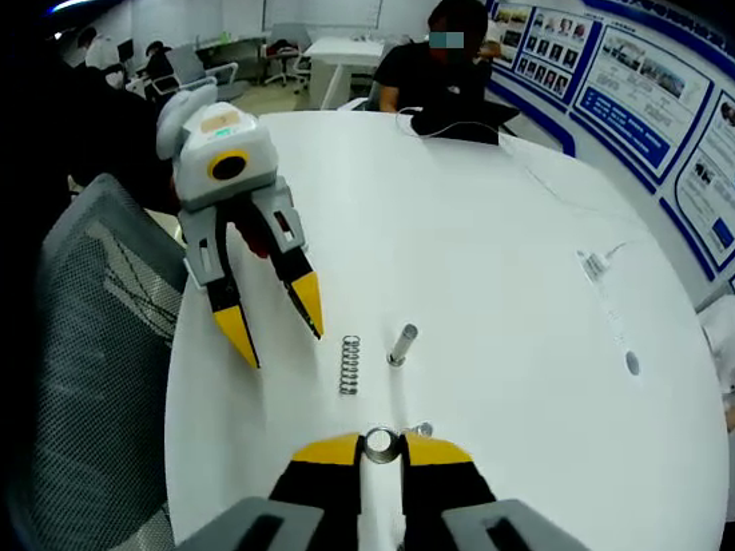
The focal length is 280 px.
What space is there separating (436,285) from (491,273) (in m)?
0.082

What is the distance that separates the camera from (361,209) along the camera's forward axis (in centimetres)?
37.5

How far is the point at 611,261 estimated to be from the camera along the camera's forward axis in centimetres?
40.1

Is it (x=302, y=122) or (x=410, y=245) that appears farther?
(x=302, y=122)

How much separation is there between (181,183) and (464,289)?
292mm

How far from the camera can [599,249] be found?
1.361 feet

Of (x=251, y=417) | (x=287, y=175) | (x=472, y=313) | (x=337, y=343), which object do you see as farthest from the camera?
(x=287, y=175)

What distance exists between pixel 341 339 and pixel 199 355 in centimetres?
14.1

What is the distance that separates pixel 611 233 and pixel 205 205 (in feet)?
2.424

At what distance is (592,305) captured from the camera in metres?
0.323

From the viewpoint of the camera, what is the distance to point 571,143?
1.888 meters

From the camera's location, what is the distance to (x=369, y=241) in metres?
0.339

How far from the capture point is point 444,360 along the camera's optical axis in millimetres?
254

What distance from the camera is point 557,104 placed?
6.282 feet

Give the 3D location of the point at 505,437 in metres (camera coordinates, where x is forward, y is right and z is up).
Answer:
(0.208, 0.128, -0.149)

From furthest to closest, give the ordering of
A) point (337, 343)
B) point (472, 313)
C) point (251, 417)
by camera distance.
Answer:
point (472, 313) > point (337, 343) > point (251, 417)

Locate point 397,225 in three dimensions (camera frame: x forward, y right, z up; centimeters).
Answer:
(36.3, 3.8, 6.5)

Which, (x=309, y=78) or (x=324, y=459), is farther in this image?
(x=309, y=78)

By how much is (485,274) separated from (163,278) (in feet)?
1.301

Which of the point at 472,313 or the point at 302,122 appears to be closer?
the point at 472,313

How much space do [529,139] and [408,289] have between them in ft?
10.172

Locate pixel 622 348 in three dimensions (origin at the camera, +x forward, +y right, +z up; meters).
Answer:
(0.282, 0.378, -0.097)

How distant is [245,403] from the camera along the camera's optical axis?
209 millimetres
